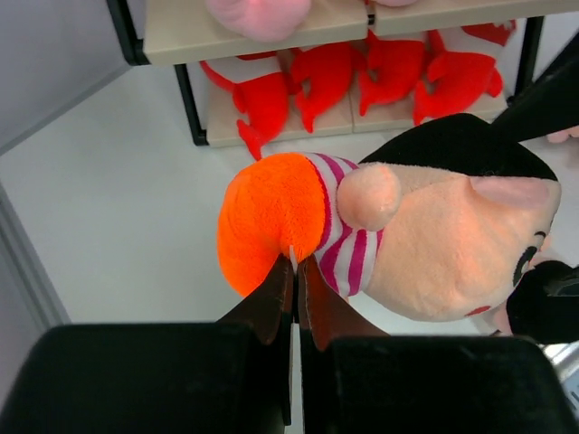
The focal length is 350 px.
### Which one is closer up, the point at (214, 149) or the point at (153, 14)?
The point at (153, 14) sits closer.

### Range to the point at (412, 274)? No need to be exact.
The camera is 152 mm from the point at (412, 274).

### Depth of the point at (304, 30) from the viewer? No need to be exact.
I'd estimate 346 mm.

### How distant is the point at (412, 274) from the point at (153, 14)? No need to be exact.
Just about 379 mm.

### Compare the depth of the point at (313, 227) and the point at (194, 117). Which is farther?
The point at (194, 117), it's more distant.

